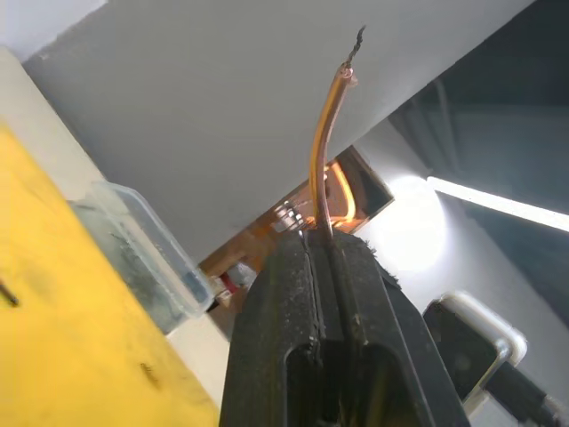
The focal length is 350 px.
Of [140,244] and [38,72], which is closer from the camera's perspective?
[140,244]

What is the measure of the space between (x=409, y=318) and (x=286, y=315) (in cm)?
2.3

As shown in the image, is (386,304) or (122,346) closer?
(386,304)

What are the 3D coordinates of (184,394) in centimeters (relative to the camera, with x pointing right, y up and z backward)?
(-10.2, -18.0, -35.0)

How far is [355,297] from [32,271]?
29.7 centimetres

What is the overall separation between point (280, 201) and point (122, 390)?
2.843 feet

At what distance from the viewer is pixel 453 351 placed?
182mm

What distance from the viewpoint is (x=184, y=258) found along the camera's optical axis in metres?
0.526

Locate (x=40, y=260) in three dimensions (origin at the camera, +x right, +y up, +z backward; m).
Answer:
(-0.205, -0.038, -0.290)

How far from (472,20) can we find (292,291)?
3.786 feet

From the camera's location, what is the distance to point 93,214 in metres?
0.402

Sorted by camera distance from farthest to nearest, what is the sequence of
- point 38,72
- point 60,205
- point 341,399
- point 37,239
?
point 38,72 → point 60,205 → point 37,239 → point 341,399

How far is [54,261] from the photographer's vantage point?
1.005ft

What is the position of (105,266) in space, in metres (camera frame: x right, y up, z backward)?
(-0.197, -0.057, -0.382)

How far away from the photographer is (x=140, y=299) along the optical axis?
40.2 centimetres

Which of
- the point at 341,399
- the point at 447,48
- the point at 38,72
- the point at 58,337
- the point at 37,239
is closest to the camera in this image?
the point at 341,399

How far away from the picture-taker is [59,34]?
0.695 metres

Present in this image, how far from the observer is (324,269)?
0.075m

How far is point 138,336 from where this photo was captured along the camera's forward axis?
1.135 ft

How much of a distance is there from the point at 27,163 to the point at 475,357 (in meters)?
0.450

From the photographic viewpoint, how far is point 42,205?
35.2cm

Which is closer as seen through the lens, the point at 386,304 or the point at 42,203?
the point at 386,304

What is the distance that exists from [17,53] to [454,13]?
1012 mm
